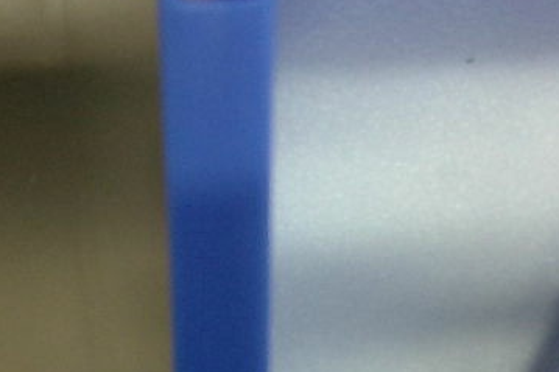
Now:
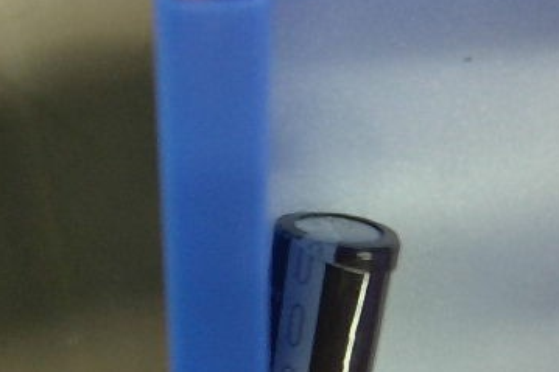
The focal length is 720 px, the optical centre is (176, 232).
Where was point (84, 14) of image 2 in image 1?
out of view
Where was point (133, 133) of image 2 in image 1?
out of view
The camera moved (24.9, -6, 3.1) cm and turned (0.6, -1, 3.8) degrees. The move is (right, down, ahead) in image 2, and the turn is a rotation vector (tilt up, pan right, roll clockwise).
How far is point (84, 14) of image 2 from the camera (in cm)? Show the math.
Same point in image 1: out of view, so can't triangulate
Estimated depth ~ 26.1 cm
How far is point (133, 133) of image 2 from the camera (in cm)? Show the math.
Same point in image 1: out of view, so can't triangulate
Estimated depth ~ 27.0 cm
